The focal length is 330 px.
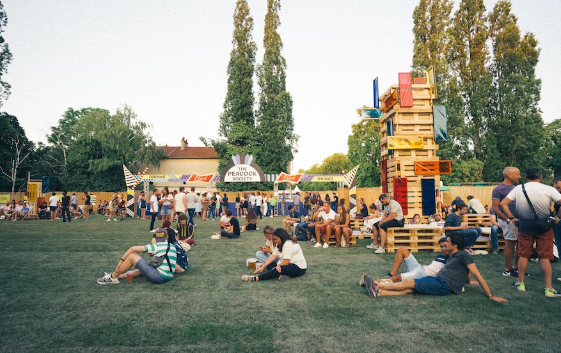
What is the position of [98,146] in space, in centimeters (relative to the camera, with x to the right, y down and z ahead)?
(-2293, -372, 4134)

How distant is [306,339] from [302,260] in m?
2.79

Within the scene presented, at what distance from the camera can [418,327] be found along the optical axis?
3.79m

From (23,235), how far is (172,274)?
10.8m

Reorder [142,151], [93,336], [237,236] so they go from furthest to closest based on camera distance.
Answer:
[142,151]
[237,236]
[93,336]

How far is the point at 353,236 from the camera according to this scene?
10.5 m

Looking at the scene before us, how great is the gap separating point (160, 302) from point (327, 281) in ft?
9.52

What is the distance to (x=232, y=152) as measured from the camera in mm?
37593

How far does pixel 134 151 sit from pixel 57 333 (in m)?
43.2

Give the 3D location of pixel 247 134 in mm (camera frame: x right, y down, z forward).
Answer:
(-3868, -4836, 38254)

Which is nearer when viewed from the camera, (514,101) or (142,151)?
(514,101)

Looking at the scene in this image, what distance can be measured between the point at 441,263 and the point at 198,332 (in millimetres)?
3890

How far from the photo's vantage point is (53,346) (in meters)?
3.38

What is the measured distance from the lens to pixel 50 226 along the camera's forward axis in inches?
658

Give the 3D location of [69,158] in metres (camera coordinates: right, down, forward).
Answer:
(-26.11, -2.23, 40.60)

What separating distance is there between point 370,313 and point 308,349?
4.44 feet

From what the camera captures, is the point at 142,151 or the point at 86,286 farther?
the point at 142,151

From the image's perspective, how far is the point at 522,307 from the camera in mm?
4434

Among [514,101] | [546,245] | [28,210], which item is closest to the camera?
[546,245]

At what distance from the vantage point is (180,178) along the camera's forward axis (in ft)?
94.0

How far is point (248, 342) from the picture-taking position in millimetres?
3449

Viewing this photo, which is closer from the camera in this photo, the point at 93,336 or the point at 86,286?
the point at 93,336

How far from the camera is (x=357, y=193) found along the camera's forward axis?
99.8ft
